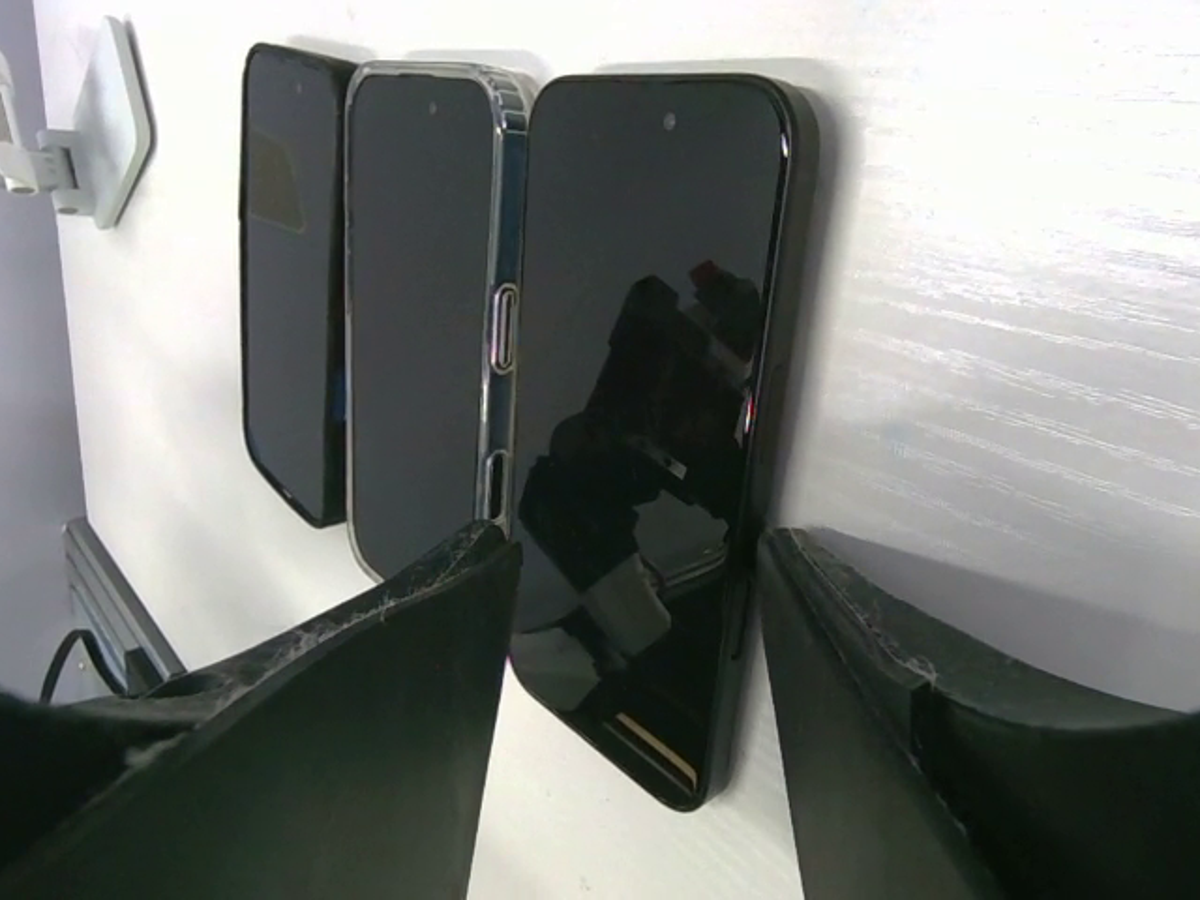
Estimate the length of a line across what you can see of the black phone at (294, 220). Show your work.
Physical span ≈ 15.1 cm
Endpoints: (288, 502), (298, 51)
Apparent span = √((298 − 288)² + (502 − 51)²) = 451 px
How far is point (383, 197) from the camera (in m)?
0.216
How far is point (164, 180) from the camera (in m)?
0.371
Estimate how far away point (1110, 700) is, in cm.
7.6
